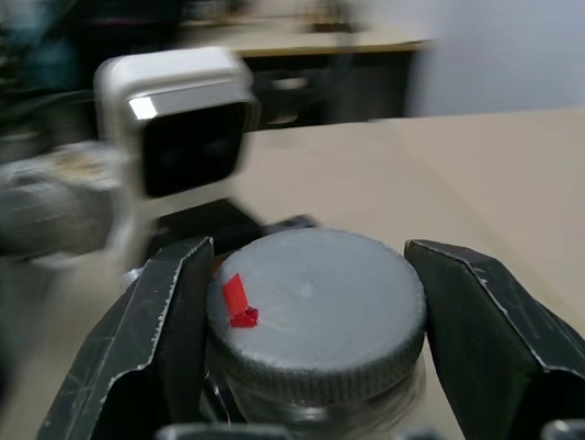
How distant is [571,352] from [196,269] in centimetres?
6.3

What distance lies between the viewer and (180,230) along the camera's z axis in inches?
6.15

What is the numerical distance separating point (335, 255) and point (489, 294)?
0.037 meters

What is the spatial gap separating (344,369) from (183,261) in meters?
0.035

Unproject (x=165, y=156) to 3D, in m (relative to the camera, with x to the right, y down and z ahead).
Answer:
(-0.041, -0.021, 0.140)

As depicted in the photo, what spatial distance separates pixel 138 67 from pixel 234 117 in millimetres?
34

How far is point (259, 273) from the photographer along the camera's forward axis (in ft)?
0.314

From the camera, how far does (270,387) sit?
0.256 feet

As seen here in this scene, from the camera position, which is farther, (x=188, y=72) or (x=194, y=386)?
(x=188, y=72)

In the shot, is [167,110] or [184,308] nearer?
[184,308]

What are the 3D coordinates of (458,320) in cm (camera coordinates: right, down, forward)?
(3.0, 1.8, 8.0)

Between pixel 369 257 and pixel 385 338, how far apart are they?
0.024 meters

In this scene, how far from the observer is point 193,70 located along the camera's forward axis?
13.5 centimetres

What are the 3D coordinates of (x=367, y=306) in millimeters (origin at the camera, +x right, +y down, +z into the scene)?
(15, 17, 87)

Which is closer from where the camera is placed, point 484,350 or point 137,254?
point 484,350

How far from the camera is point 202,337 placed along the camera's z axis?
0.085m

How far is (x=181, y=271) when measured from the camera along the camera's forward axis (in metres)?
0.078

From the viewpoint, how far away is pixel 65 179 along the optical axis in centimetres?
22.5

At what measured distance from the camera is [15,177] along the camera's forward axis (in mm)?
233

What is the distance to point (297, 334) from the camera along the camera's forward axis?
0.267 ft

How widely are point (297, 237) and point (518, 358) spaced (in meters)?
0.057
